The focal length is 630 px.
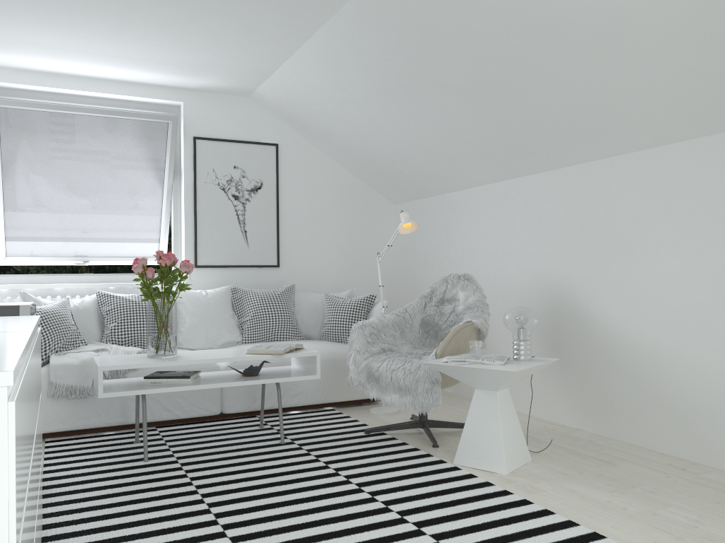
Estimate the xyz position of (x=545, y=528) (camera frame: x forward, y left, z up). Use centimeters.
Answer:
(235, -68, -96)

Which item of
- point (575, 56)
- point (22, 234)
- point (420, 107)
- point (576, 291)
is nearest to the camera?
point (575, 56)

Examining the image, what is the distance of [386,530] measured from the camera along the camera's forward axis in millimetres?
2345

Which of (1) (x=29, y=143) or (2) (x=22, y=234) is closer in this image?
(1) (x=29, y=143)

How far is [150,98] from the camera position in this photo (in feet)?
16.4

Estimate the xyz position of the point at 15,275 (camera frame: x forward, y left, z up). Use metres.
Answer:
(4.70, 2.60, -0.03)

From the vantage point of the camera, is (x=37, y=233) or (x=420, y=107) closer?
(x=420, y=107)

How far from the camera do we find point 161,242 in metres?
5.43

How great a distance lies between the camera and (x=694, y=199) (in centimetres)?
314

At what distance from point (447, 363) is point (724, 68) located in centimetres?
178

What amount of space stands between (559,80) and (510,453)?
1906 millimetres

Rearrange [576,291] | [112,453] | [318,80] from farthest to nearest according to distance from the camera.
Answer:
[318,80] → [576,291] → [112,453]

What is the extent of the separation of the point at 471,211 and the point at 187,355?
95.1 inches

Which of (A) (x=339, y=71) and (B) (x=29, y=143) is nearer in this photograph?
(A) (x=339, y=71)

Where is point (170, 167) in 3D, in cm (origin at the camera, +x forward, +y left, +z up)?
(512, 157, 85)

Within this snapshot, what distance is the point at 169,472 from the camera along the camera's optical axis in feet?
10.1

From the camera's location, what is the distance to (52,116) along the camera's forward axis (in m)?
4.62

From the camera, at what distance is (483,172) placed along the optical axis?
4522mm

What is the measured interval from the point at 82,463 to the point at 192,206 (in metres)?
2.42

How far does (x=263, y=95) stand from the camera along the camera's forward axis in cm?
516

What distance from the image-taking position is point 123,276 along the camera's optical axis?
5.01 m

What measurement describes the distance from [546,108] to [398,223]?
8.23 ft

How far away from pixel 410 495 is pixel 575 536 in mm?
720
